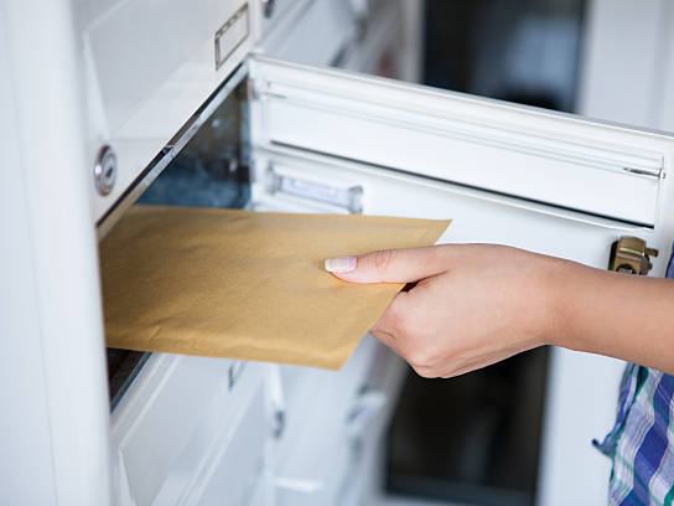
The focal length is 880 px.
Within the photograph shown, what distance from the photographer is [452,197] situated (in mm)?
861

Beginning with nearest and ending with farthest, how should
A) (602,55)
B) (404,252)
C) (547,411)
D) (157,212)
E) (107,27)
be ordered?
(107,27), (404,252), (157,212), (602,55), (547,411)

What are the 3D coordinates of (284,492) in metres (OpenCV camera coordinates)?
(-0.07, 0.33, 1.21)

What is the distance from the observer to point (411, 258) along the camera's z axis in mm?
718

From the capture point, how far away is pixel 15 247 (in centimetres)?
55

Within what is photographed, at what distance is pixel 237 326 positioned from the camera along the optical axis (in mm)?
652

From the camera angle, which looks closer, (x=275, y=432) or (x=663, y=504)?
(x=663, y=504)

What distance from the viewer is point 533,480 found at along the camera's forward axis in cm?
218

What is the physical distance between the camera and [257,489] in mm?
1106

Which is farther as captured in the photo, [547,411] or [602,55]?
[547,411]

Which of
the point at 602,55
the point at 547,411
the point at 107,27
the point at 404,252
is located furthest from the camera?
the point at 547,411

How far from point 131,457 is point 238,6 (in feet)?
1.42

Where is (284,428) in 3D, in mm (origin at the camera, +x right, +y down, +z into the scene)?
(-69, 231, 1158)

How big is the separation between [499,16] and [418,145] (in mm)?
1057

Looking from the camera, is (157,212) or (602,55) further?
(602,55)

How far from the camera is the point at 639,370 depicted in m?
0.88

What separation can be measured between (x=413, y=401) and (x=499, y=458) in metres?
0.26

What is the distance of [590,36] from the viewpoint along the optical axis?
166 cm

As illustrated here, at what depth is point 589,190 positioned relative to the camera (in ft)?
2.66

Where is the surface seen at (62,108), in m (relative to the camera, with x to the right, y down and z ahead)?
(-0.16, -0.08, 0.50)

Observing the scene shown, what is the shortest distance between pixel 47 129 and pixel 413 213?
0.45 m

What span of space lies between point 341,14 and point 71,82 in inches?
30.6

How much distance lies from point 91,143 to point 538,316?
38 cm
